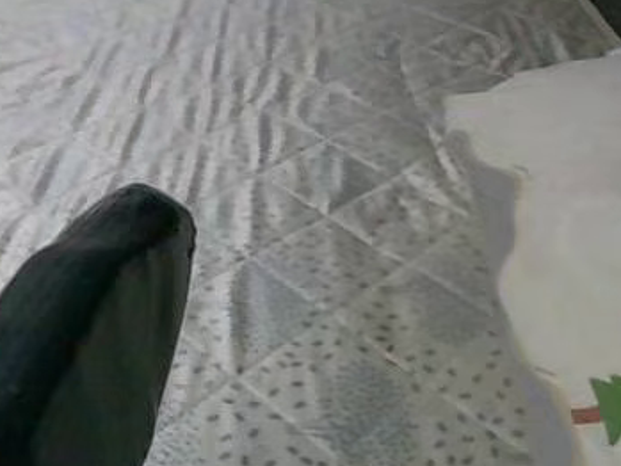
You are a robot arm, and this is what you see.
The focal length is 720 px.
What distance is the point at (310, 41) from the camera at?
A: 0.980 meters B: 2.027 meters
A: 0.980 meters
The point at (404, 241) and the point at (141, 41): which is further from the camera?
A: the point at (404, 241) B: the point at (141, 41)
B: the point at (141, 41)
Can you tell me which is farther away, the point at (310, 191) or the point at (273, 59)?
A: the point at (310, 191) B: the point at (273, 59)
B: the point at (273, 59)
